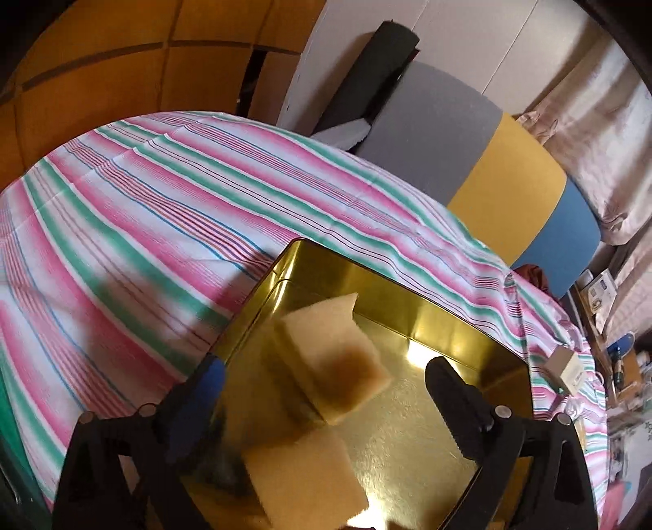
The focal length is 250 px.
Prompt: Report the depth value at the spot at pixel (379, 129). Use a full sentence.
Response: Seen from the camera, the spot at pixel (379, 129) lies at a depth of 73.5 cm.

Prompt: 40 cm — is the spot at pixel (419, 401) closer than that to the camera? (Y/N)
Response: Y.

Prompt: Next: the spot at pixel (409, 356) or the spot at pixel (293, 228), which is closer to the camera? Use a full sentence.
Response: Comparing how far the spot at pixel (409, 356) and the spot at pixel (293, 228) are from the camera, the nearer is the spot at pixel (409, 356).

